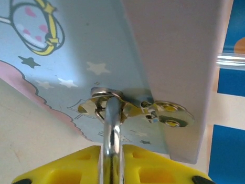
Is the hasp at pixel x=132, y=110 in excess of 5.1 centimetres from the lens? Yes.
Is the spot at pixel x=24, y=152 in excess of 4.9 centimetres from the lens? Yes.
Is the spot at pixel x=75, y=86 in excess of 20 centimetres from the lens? No.
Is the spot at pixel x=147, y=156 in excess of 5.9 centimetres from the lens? Yes.
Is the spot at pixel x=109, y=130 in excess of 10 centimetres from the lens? No.
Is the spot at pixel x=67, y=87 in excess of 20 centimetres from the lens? No.
